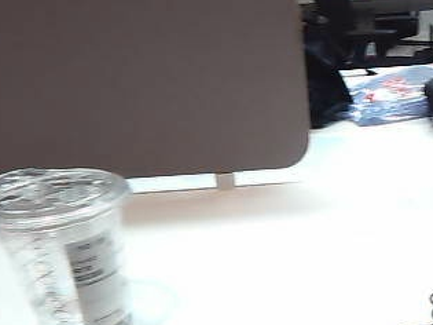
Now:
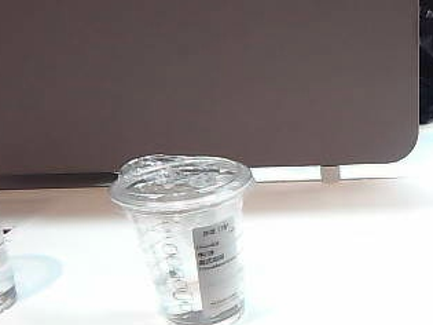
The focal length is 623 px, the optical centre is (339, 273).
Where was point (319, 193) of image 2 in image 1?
[213, 201]
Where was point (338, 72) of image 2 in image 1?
[226, 78]
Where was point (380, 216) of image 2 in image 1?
[275, 222]
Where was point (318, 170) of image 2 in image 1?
[212, 177]
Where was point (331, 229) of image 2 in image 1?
[226, 236]
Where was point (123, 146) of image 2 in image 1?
[0, 160]
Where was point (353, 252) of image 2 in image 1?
[248, 259]
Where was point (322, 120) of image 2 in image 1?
[212, 127]
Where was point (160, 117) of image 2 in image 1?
[39, 129]
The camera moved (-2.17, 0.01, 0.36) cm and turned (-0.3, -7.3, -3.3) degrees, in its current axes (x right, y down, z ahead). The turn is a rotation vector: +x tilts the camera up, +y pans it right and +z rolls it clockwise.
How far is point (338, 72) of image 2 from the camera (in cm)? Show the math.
In image 1: (226, 78)
Lens distortion: small
Corrected for the turn = (226, 78) rotated by (0.3, 7.3, 3.3) degrees = (318, 73)
Parallax in x = 318 - 338 = -20 px
Pixels from centre = 318 - 339 = -21 px
Depth = (focal length * move right - pixels from centre * move ahead) / parallax = (623 * (-2.17) - (-21) * 0.36) / (-20) = (-1351.91 - (-7.56)) / (-20) = -1344.35 / (-20) = 67.2 cm
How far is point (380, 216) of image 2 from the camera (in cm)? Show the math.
In image 1: (275, 222)
Lens distortion: small
Corrected for the turn = (275, 222) rotated by (0.3, 7.3, 3.3) degrees = (358, 218)
Parallax in x = 358 - 380 = -22 px
Pixels from centre = 358 - 339 = 19 px
Depth = (focal length * move right - pixels from centre * move ahead) / parallax = (623 * (-2.17) - 19 * 0.36) / (-22) = (-1351.91 - 6.84) / (-22) = -1358.75 / (-22) = 61.8 cm
